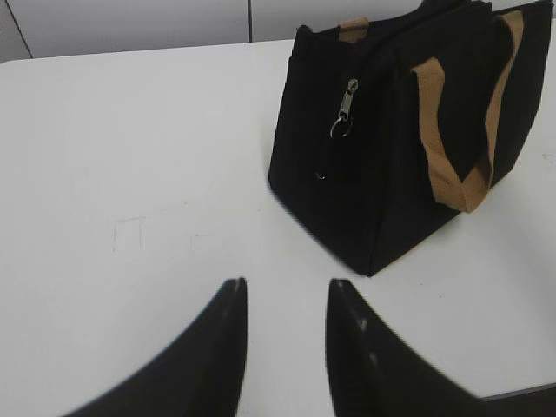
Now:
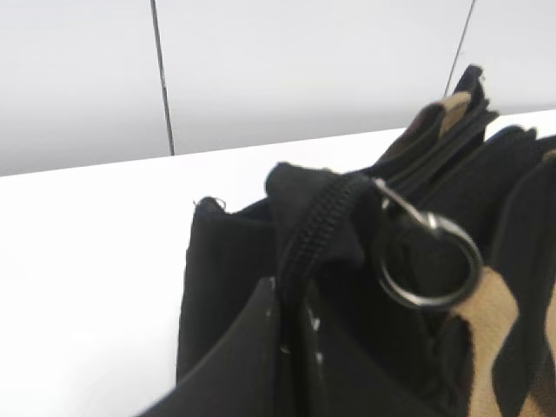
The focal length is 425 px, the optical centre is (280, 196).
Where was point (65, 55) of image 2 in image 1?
out of view
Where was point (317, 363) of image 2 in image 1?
on the gripper
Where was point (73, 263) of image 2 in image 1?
[247, 110]
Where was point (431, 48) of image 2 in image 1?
out of view
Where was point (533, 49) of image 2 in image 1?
out of view
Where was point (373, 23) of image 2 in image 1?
out of view
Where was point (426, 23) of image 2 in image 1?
out of view
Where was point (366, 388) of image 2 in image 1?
on the gripper
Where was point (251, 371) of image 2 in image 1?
on the gripper
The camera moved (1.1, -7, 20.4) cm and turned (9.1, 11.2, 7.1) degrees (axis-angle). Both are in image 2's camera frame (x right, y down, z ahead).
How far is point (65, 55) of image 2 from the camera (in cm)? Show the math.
Same point in image 1: out of view, so can't triangulate
Depth by eye ≈ 47.1 cm
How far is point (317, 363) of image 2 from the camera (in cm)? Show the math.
Same point in image 1: it moves with the camera, so can't triangulate
Depth by eye ≈ 7.7 cm
